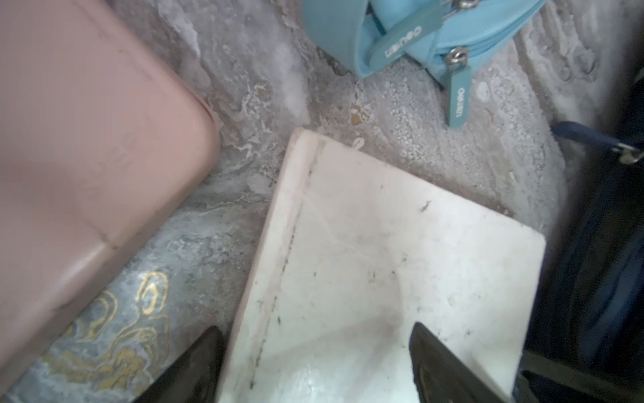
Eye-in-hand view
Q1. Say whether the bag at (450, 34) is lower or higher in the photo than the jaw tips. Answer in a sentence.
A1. The bag at (450, 34) is higher in the photo.

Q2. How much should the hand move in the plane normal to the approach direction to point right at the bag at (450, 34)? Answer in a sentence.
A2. The sideways and vertical offset from the gripper's axis to the bag at (450, 34) is 5.7 centimeters right and 10.6 centimeters up.

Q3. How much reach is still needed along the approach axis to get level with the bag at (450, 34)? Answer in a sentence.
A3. In the gripper's forward direction, the gap from the tips to the bag at (450, 34) measures 5.0 centimeters.

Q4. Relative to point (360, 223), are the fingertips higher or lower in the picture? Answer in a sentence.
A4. The fingertips are lower in the picture.

